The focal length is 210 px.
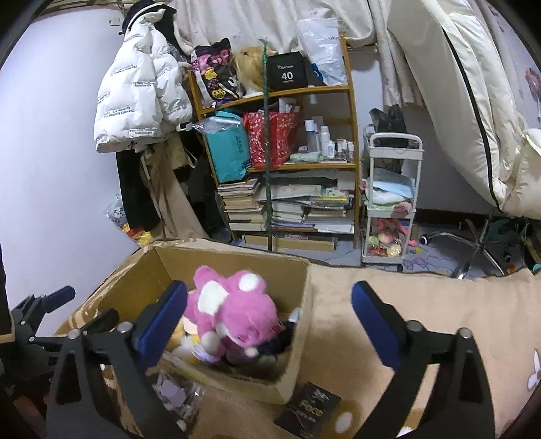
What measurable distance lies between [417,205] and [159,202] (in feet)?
4.811

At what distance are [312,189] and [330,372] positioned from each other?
0.830 m

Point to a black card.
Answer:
(307, 410)

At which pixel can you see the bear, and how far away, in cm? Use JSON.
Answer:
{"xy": [233, 310], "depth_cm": 14.2}

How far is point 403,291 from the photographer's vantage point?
27.2 centimetres

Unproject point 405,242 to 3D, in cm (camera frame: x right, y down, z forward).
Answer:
(56.7, 7.5, 73.6)

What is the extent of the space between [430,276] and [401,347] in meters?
0.339

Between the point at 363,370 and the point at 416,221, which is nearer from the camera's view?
the point at 363,370

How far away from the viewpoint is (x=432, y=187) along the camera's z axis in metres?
0.918

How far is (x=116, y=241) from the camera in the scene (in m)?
1.030

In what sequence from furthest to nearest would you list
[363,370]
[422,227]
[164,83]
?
1. [422,227]
2. [164,83]
3. [363,370]

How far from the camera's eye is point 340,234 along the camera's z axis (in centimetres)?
97.9

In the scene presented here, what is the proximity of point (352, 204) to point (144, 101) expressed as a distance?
0.994 meters

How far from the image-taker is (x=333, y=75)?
62.0 cm

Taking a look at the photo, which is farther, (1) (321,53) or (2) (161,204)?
(2) (161,204)

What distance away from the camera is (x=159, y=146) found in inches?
34.61

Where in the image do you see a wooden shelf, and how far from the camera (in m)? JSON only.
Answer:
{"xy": [293, 166], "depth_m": 0.867}

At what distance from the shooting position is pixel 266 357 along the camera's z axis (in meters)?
0.156

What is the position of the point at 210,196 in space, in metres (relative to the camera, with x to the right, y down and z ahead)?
(-0.336, -0.156, 1.145)

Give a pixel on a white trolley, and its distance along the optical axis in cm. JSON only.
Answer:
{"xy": [389, 199], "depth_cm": 66.3}

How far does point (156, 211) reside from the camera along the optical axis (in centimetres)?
100.5
